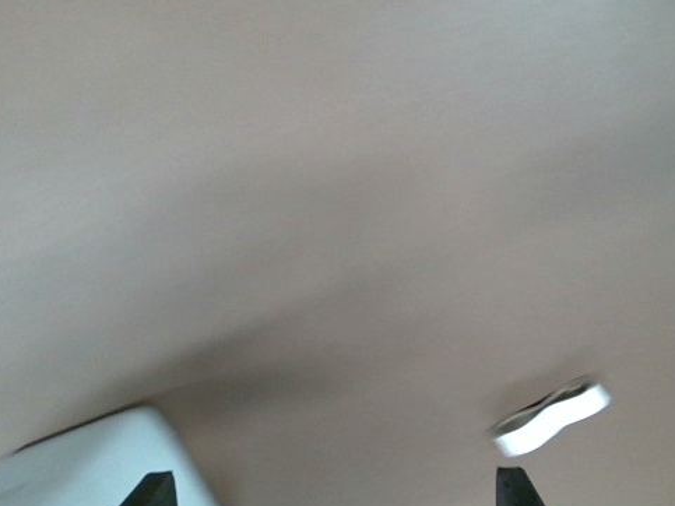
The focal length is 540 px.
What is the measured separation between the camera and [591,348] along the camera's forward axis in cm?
34.4

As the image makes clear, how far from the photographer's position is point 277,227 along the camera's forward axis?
13.32 inches

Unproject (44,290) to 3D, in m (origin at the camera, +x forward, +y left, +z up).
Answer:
(0.361, 0.190, -0.024)

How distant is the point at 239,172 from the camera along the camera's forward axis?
0.331 m

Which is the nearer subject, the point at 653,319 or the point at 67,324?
the point at 653,319

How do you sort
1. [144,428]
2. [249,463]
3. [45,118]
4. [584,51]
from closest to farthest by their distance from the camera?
[584,51], [45,118], [144,428], [249,463]

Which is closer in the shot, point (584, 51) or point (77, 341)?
point (584, 51)

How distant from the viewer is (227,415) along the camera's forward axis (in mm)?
377

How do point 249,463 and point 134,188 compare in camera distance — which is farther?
point 249,463

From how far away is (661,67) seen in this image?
0.297m

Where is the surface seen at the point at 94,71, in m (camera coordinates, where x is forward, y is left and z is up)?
(0.324, 0.139, 0.103)

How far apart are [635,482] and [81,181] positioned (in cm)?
42.7

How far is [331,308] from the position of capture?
350 millimetres

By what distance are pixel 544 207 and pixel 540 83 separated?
0.236ft

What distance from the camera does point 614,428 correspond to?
1.174ft

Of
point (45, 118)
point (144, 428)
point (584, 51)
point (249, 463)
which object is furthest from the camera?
point (249, 463)

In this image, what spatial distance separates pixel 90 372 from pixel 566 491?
0.348m

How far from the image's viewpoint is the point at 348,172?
326 millimetres

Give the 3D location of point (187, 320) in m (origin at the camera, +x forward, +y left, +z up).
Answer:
(0.359, 0.097, -0.045)

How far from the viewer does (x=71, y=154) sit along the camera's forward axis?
1.104 feet

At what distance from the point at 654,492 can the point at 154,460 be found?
35.3 cm

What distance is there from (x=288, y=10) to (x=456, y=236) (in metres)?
0.161

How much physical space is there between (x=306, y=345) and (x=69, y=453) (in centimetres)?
16.0
